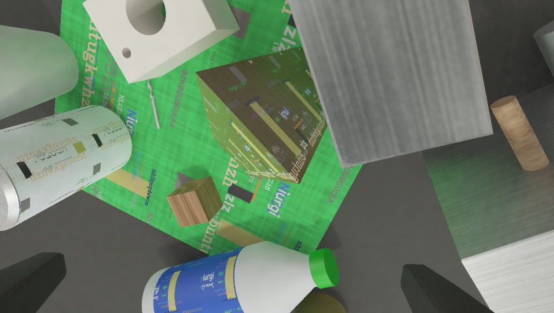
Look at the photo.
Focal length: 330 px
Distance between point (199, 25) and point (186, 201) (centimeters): 15 centimeters
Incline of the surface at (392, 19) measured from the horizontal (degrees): 0 degrees
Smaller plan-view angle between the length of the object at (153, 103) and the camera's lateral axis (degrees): 85 degrees
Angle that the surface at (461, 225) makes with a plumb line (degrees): 0 degrees
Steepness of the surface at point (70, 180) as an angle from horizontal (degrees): 90 degrees
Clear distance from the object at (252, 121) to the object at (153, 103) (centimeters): 5 centimeters
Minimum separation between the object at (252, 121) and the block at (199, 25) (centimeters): 4 centimeters
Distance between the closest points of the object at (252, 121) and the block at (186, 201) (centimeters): 3 centimeters
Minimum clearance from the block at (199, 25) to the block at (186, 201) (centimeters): 10 centimeters
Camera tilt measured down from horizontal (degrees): 64 degrees
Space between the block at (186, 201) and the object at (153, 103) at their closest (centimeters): 6 centimeters
